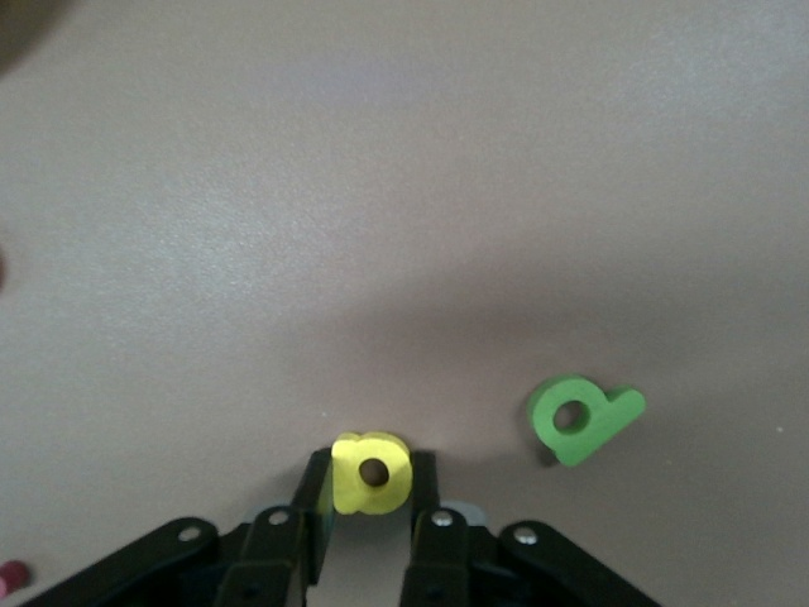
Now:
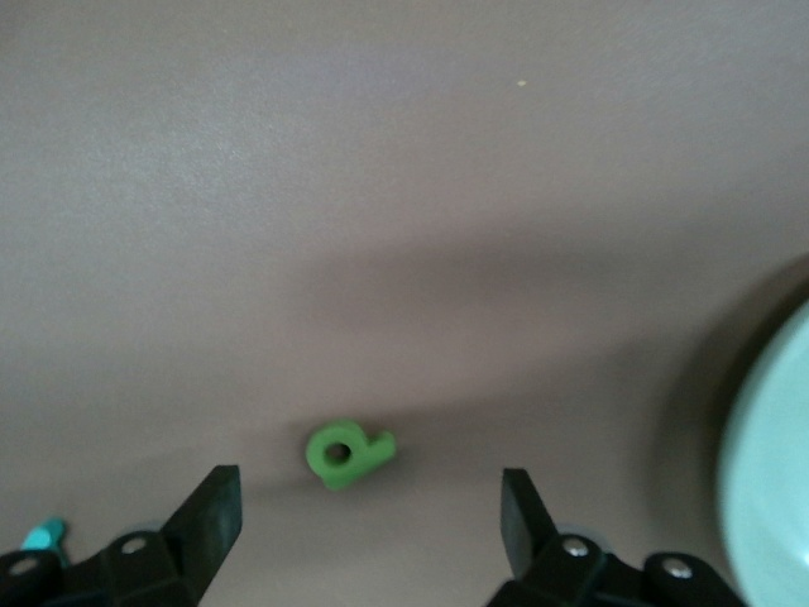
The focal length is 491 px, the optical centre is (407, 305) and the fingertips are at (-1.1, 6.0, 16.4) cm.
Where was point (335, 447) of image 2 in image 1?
[566, 408]
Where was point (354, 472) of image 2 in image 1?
[597, 437]
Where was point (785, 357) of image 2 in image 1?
out of view
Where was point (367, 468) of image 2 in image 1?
[613, 431]
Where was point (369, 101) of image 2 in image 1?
out of view
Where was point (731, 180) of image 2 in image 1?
out of view
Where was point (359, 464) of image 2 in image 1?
[602, 427]
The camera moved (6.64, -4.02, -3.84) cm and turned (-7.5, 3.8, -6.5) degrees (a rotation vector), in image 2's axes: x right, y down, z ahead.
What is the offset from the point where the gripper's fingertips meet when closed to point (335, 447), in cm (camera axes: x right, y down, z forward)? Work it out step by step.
In image 1: (566, 408)
Lens distortion: small
With the camera's turn undone = (566, 408) rotated by (7.5, -3.8, 6.5) degrees = (519, 356)
Parallax in x = 519 - 335 = 184 px
Pixels from centre = 519 - 407 = 112 px
Depth = (focal length * move right - pixels from centre * move ahead) / parallax = (491 * 6.64 - 112 * (-3.84)) / 184 = (3260.24 - (-430.08)) / 184 = 3690.32 / 184 = 20.1 cm
Right of the camera = (x - centre x) * depth / focal length = (335 - 407) * 20.1 / 491 = -2.9 cm
Down from the camera = (y - centre y) * depth / focal length = (447 - 305) * 20.1 / 491 = 5.8 cm
From the fingertips = (right, down, depth) - fingertips = (-2.9, 5.8, 20.1) - (-1.1, 6.0, 16.4) = (-1.8, -0.2, 3.7) cm
Between the fingers? no
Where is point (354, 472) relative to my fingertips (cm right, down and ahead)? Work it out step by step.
In image 1: (597, 437)
Lens distortion: small
With the camera's turn undone = (597, 437) rotated by (7.5, -3.8, 6.5) degrees = (544, 386)
Parallax in x = 544 - 354 = 190 px
Pixels from centre = 544 - 407 = 137 px
Depth = (focal length * move right - pixels from centre * move ahead) / parallax = (491 * 6.64 - 137 * (-3.84)) / 190 = (3260.24 - (-526.08)) / 190 = 3786.32 / 190 = 19.9 cm
Right of the camera = (x - centre x) * depth / focal length = (354 - 407) * 19.9 / 491 = -2.1 cm
Down from the camera = (y - centre y) * depth / focal length = (472 - 305) * 19.9 / 491 = 6.8 cm
From the fingertips = (right, down, depth) - fingertips = (-2.1, 6.8, 19.9) - (-1.1, 6.0, 16.4) = (-1.0, 0.8, 3.5) cm
Between the fingers? no
